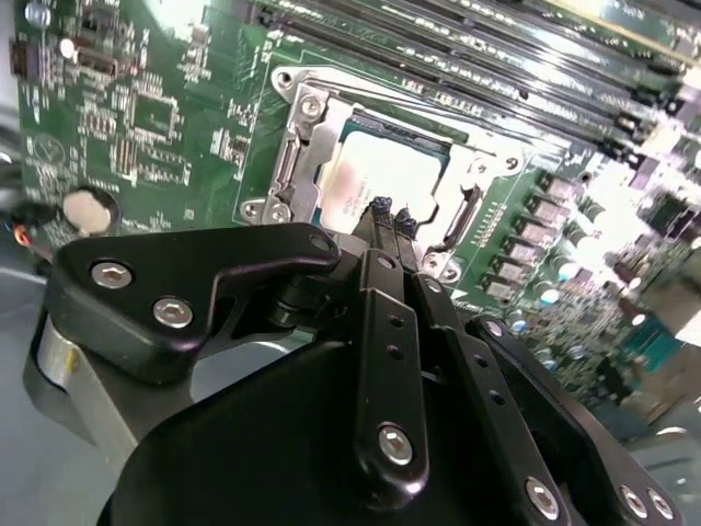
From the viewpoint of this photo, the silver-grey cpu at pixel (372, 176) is 170 millimetres away.
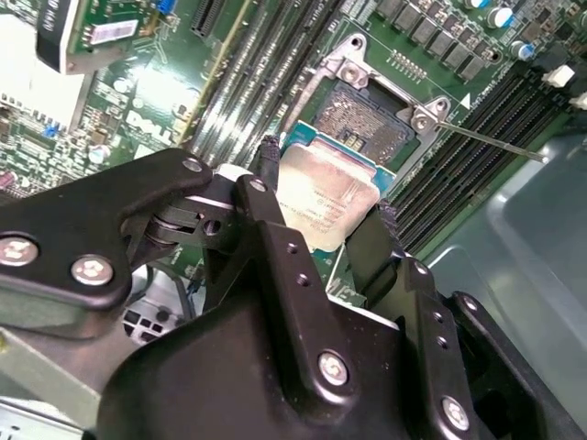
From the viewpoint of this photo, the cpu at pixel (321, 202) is 147 millimetres away.
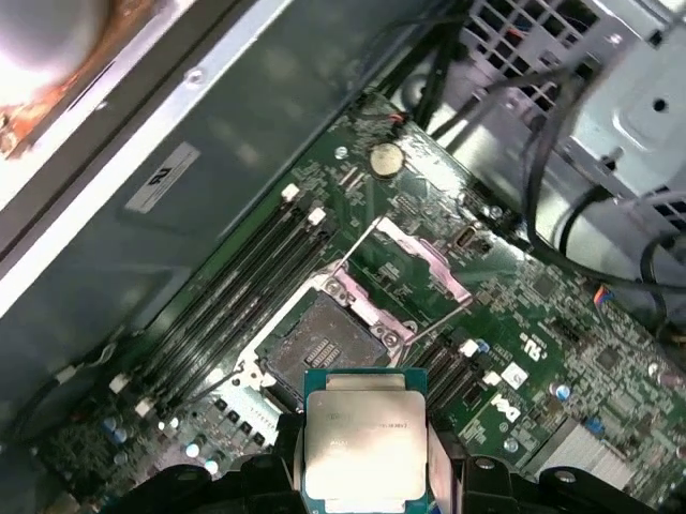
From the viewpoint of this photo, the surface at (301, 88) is 192 millimetres away.
